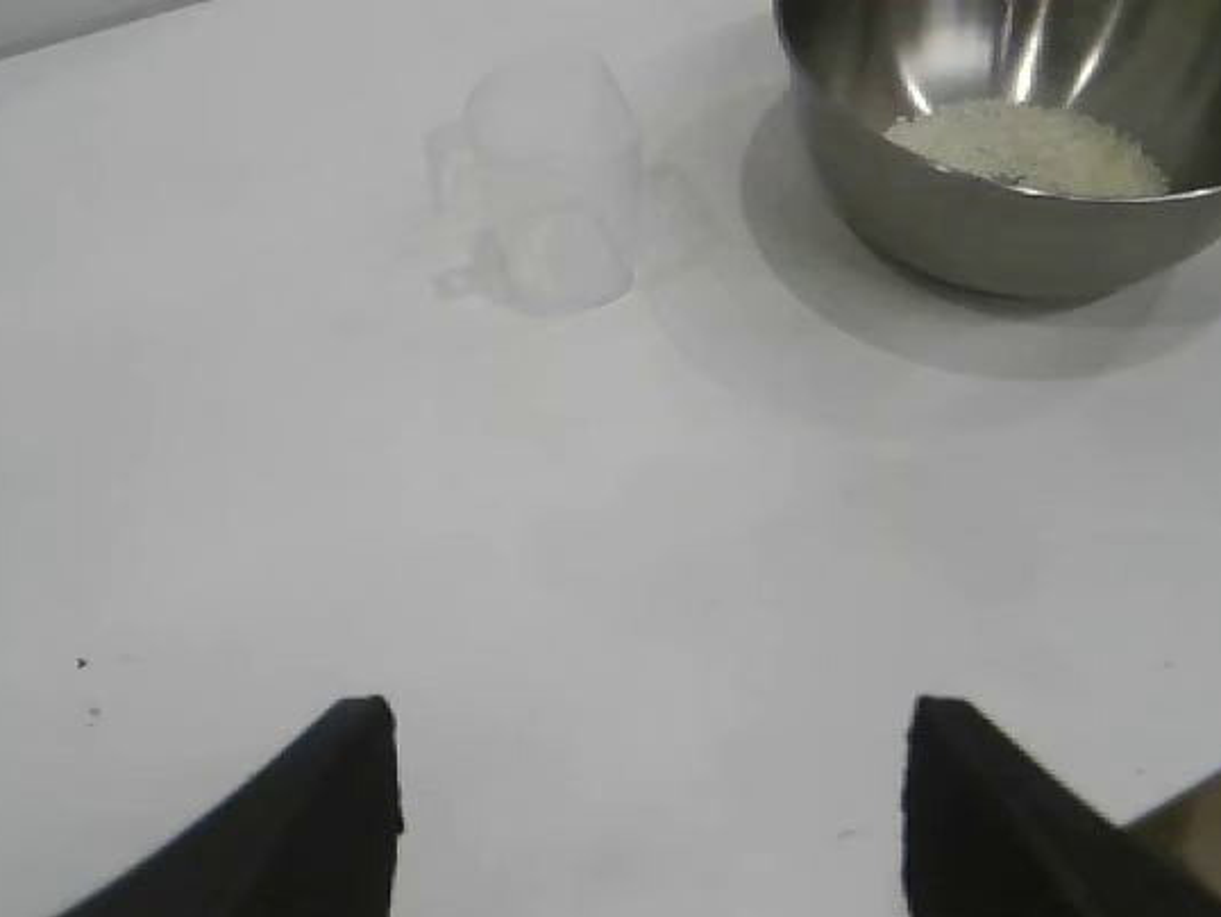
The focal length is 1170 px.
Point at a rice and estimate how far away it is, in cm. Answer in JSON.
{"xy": [1042, 148], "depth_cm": 51.1}
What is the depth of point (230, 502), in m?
0.41
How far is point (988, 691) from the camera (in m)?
0.37
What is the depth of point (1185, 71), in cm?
49.4
